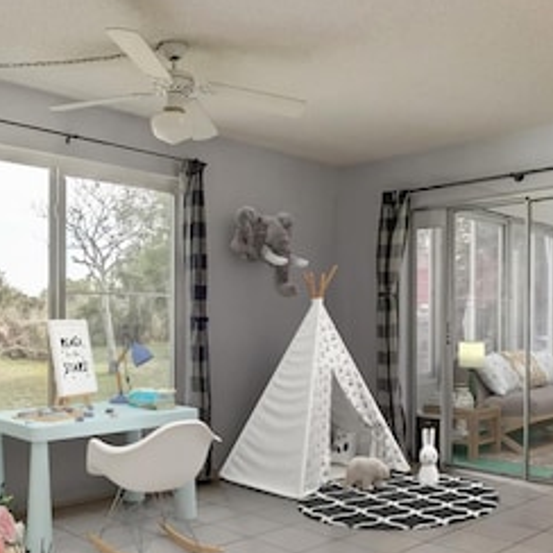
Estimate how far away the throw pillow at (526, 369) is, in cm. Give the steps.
Opposite edges: (516, 350), (541, 386)
Real size ≈ 33.2 cm
Apparent size = √((541 − 516)² + (386 − 350)²) = 44 px
Focal length ≈ 720 px
Depth = focal length × real size ÷ apparent size = 720 × 33.2 ÷ 44 = 543.3 cm
